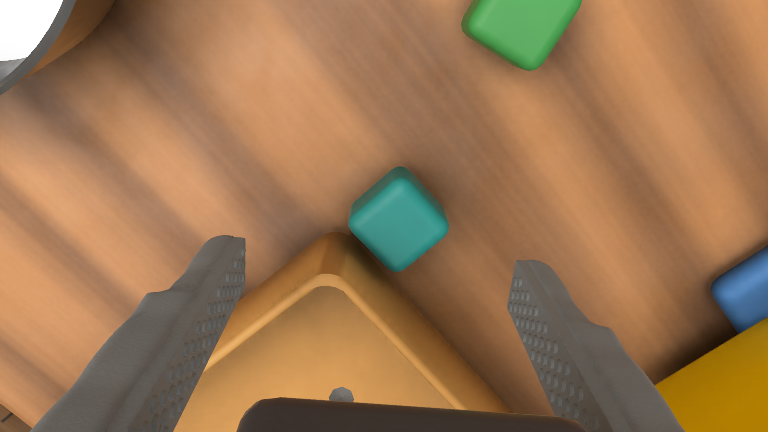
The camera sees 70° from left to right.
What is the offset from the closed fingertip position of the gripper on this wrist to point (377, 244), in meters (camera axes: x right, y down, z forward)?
(-0.001, -0.007, 0.036)

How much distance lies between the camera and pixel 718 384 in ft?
0.71

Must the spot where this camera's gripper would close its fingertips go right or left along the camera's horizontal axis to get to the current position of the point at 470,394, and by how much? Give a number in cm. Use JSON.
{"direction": "right", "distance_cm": 3.6}

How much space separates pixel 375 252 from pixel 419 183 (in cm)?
3.2

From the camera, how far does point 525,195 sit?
0.22m

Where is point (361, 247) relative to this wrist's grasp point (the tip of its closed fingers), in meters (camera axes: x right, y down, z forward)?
(-0.008, -0.005, 0.057)

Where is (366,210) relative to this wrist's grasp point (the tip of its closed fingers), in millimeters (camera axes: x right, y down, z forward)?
(-5, -19, 33)

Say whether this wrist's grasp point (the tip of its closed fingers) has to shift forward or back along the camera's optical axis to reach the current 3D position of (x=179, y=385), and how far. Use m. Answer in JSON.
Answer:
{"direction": "back", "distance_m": 0.058}

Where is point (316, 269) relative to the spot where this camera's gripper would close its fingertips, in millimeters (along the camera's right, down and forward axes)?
(-22, 1, 23)

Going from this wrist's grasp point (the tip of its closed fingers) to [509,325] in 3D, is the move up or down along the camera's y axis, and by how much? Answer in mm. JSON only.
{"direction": "down", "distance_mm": 31}

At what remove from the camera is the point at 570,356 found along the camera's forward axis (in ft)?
0.39

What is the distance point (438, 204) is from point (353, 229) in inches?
1.40

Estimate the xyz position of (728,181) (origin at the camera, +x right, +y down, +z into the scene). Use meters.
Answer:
(0.139, -0.014, 0.221)

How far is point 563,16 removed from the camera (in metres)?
0.18

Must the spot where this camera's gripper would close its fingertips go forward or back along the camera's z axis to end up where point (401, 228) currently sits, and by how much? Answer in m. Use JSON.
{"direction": "forward", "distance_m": 0.034}

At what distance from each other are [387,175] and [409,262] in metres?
0.03

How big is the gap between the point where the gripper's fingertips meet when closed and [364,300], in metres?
0.03

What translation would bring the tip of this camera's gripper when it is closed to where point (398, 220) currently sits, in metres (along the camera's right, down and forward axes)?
(0.007, -0.016, 0.033)

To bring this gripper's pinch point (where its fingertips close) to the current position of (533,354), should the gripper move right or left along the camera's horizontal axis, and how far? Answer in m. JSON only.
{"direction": "right", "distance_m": 0.040}

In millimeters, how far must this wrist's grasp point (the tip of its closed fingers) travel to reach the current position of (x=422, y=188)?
52
